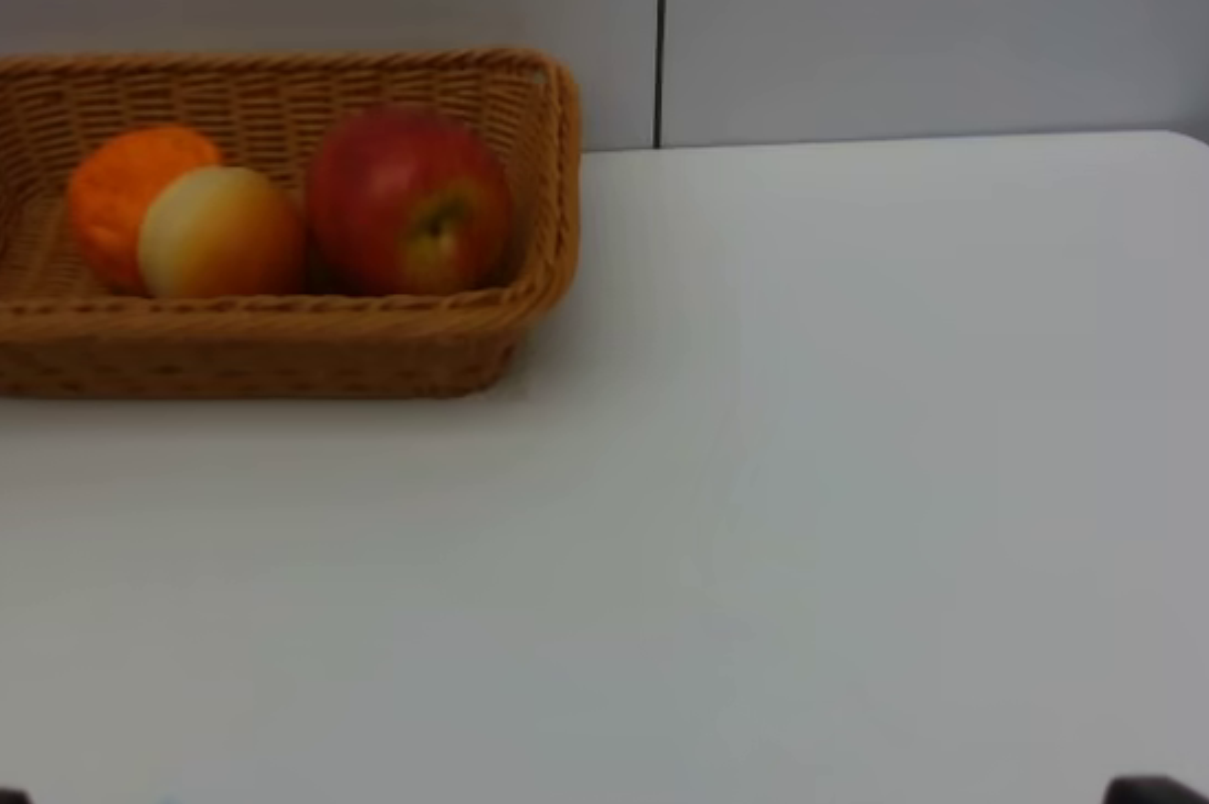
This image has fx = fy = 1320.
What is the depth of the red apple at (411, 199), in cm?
54.0
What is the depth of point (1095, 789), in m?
0.424
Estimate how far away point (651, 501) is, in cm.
51.8
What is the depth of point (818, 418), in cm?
54.6
